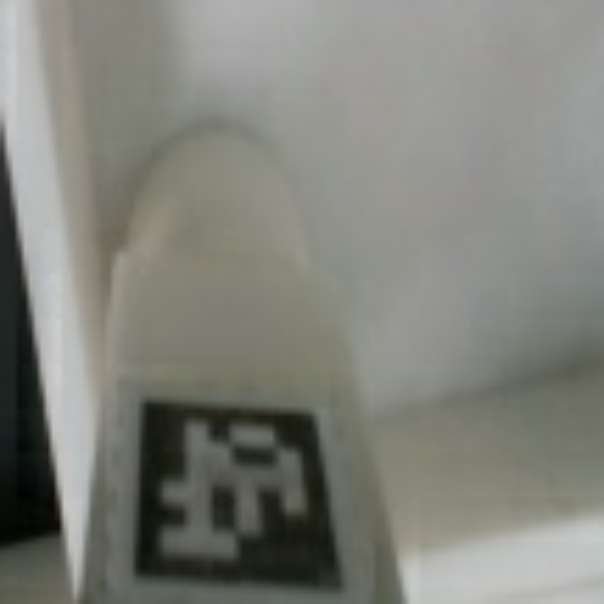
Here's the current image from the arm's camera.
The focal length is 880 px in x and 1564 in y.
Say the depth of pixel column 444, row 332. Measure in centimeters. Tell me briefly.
Pixel column 444, row 332 is at a depth of 16 centimeters.
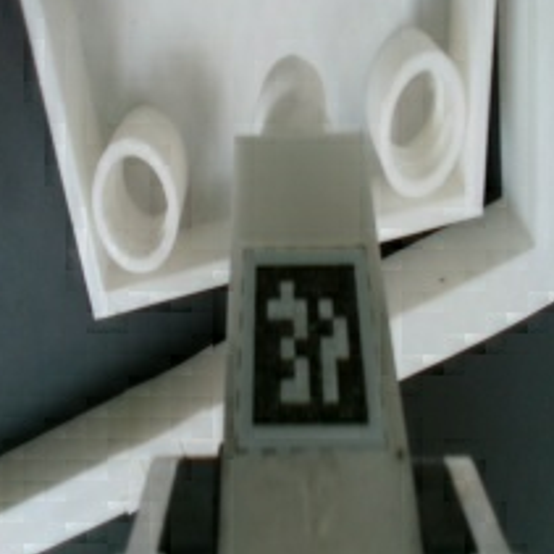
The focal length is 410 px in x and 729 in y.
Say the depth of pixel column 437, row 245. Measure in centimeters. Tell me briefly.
Pixel column 437, row 245 is at a depth of 20 centimeters.
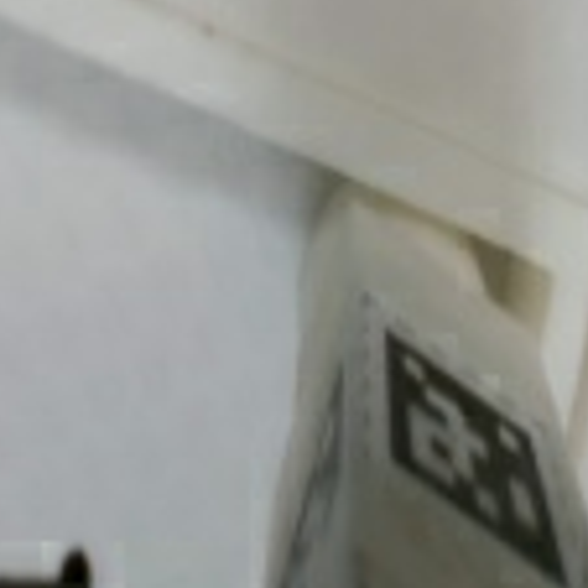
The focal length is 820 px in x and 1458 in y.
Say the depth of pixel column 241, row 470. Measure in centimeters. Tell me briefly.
Pixel column 241, row 470 is at a depth of 16 centimeters.
